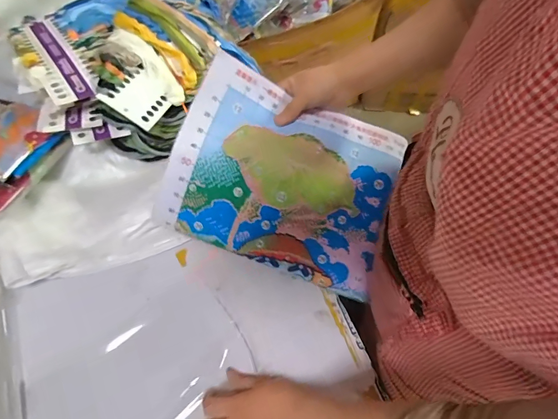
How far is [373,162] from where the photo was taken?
1.752ft

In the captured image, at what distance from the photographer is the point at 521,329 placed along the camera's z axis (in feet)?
0.676

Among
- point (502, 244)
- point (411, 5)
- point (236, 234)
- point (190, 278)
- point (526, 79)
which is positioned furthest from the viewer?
point (411, 5)

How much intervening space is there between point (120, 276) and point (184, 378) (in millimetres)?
178

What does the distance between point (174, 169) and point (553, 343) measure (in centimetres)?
42.5

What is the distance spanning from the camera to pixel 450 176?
0.686 ft

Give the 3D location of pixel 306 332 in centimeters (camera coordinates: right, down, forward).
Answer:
(4.0, 17.4, 52.0)

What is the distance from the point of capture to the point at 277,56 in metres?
1.203

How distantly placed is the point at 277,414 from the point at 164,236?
0.305 m

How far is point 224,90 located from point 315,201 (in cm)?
19.5

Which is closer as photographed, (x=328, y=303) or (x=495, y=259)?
(x=495, y=259)

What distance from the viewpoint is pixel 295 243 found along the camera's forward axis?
506 millimetres

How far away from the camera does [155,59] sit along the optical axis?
0.583 meters

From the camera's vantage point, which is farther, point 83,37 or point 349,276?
point 83,37

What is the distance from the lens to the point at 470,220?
0.667ft

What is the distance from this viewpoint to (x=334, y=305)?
0.539 m

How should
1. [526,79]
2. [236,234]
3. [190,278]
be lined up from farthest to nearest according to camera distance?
[190,278] > [236,234] > [526,79]

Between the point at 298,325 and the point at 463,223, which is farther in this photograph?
the point at 298,325

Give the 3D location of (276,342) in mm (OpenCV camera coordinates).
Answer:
(-3, 186, 511)

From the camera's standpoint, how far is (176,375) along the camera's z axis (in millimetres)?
508

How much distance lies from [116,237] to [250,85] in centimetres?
31.3

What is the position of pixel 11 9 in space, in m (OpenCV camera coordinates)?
(-0.567, -0.425, 0.776)

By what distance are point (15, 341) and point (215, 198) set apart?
346mm
